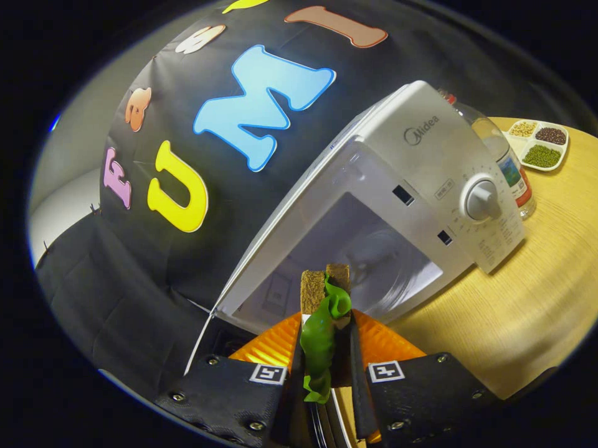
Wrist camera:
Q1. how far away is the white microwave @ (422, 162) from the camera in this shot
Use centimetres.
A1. 10.7 cm.

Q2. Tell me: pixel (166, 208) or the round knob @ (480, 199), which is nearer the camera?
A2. The round knob @ (480, 199).

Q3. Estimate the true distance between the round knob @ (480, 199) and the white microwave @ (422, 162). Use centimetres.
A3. 6.5 cm.

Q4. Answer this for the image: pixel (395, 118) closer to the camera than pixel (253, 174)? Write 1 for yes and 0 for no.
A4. 1

